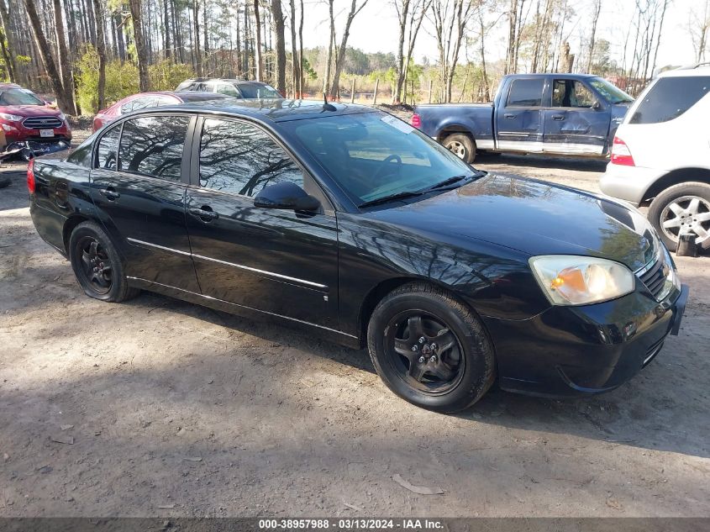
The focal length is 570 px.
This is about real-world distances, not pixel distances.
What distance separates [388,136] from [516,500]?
8.77ft

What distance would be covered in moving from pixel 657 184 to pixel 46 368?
5.94 meters

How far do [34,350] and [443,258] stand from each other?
10.00ft

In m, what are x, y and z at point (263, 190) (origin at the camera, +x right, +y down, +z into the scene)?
(-0.55, -0.45, 3.46)

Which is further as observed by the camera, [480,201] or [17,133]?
[17,133]

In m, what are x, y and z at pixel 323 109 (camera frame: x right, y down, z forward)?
(-0.24, -1.15, 4.23)

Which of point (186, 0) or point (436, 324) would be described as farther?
point (186, 0)

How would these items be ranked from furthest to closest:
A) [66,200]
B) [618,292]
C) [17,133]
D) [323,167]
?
[17,133] → [66,200] → [323,167] → [618,292]

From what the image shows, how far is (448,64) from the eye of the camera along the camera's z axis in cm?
3462

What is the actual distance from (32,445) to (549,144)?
33.8ft

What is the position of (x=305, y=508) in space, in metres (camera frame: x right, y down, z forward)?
(-0.22, 1.08, 2.55)

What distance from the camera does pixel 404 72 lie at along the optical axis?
103ft

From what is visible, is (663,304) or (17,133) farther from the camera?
(17,133)

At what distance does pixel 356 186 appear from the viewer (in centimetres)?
356

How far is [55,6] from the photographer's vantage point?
67.7ft

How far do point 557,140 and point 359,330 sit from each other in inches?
353

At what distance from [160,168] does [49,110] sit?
39.1ft

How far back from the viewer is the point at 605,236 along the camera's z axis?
3.26 meters

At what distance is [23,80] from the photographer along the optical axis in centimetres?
4566

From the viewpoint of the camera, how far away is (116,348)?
4.15 metres

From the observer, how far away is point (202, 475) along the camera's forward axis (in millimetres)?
2791

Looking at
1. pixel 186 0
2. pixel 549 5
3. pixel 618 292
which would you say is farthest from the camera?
pixel 186 0

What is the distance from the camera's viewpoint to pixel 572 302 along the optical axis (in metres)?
2.82
